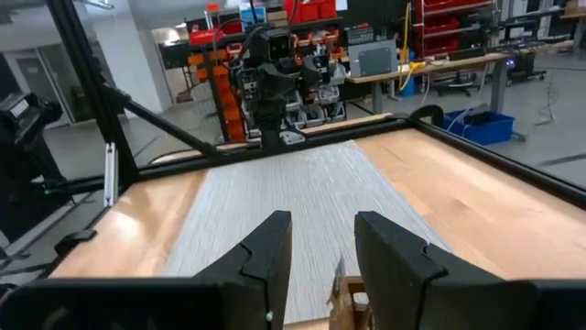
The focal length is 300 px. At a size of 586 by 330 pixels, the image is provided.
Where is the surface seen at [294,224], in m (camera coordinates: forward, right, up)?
(0.445, -0.001, -0.088)

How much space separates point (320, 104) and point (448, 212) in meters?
1.996

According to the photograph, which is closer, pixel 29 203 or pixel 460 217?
pixel 460 217

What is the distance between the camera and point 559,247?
0.318 meters

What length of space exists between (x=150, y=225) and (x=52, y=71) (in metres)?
4.863

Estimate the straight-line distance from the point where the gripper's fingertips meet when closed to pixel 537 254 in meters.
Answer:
0.335

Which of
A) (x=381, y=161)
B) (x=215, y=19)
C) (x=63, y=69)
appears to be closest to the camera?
(x=381, y=161)

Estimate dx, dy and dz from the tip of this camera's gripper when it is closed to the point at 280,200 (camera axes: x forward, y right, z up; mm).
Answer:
(413, -37, -42)

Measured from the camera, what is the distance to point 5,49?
3831 mm

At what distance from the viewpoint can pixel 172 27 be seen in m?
4.504

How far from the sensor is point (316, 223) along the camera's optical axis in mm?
438

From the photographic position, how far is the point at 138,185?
2.318 ft

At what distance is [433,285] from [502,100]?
341.2 centimetres

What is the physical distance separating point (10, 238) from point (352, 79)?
2795 mm

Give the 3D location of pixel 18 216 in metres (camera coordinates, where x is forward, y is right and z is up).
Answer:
(2.211, -2.105, -0.386)

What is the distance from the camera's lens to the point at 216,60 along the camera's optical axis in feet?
8.042

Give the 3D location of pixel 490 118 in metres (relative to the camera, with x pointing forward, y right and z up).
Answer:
(2.696, 1.805, 0.437)

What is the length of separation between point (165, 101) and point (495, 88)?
181.46 inches

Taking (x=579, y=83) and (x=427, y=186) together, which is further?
(x=579, y=83)

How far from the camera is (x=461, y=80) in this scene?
3.997 m

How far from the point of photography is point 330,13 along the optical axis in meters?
2.158

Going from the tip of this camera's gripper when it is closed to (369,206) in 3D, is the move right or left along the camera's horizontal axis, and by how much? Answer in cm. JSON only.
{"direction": "right", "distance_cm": 10.5}

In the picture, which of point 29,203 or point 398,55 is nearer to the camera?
point 29,203

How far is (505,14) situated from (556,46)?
214.5 cm

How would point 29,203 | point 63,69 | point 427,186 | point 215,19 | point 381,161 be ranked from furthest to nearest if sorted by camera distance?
1. point 63,69
2. point 215,19
3. point 29,203
4. point 381,161
5. point 427,186

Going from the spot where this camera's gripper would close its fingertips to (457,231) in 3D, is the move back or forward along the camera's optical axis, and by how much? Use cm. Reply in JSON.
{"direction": "forward", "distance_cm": 26.3}

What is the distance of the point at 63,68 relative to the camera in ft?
13.204
